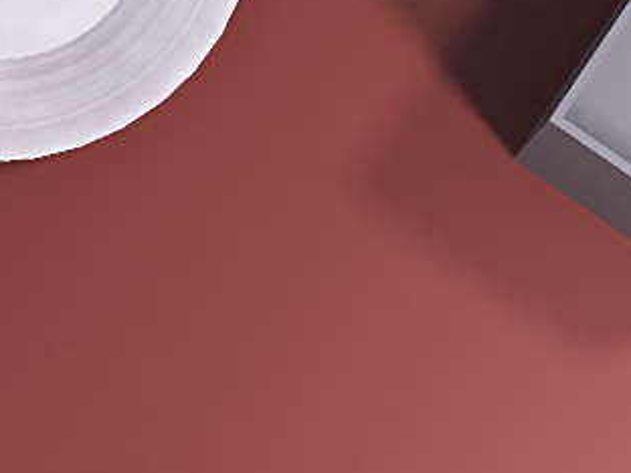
What's the distance to the spot at (178, 69) from the camera position, in cm? Leave out the unit.
Answer: 56.2
What depth would a depth sensor at the camera report for the spot at (514, 288), in cm? Leave out the unit.
Answer: 57.6
What is the direct line distance between the spot at (334, 205) and the spot at (172, 356), in cm? Leave out the unit.
Answer: 7.5
